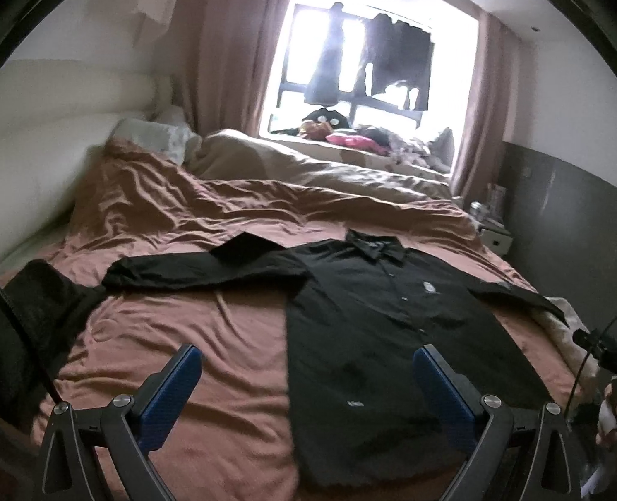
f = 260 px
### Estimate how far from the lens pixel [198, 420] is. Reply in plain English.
From the lens, pixel [198, 420] is about 22 cm away.

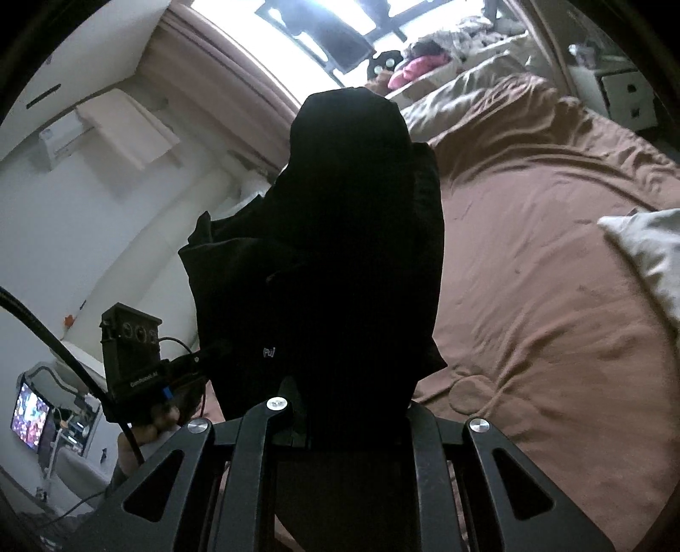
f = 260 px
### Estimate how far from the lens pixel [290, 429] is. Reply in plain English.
From the lens, pixel [290, 429] is about 8 cm away.

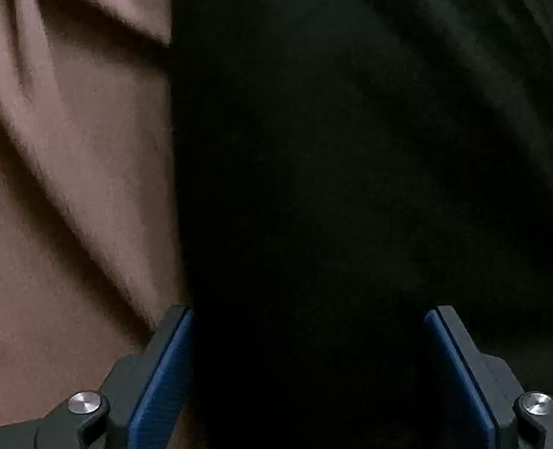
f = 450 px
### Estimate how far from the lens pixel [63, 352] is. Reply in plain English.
From the lens, pixel [63, 352] is about 11 cm away.

